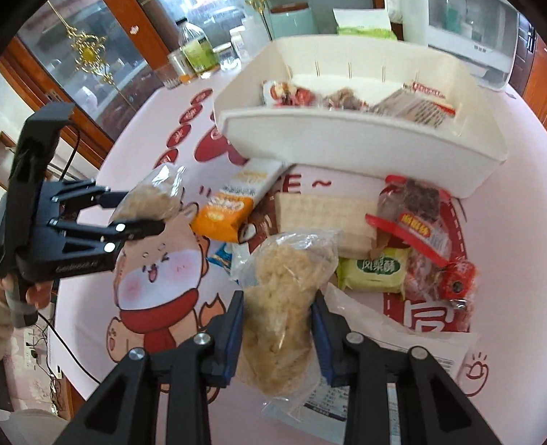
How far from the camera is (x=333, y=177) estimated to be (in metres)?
0.229

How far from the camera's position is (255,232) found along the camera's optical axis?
184 mm

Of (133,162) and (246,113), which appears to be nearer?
(246,113)

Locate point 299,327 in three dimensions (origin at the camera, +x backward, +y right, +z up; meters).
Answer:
(-0.098, 0.013, -0.050)

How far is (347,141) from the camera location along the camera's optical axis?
180mm

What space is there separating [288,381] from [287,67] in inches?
16.91

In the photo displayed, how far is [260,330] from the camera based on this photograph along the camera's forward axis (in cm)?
10.2

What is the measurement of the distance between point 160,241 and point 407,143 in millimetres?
292

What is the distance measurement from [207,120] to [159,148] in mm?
109

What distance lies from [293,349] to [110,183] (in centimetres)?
49.0

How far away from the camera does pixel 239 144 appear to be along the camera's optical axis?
0.241 metres

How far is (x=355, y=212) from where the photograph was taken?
0.589 ft

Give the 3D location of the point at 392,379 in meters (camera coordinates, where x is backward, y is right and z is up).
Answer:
(-0.057, 0.044, -0.056)

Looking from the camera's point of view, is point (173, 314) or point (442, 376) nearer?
point (442, 376)

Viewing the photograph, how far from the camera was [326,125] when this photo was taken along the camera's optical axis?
171mm

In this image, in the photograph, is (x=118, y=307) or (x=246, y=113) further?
(x=118, y=307)

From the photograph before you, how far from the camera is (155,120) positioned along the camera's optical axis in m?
0.440

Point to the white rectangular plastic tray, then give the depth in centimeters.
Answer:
(367, 145), 17.5 centimeters
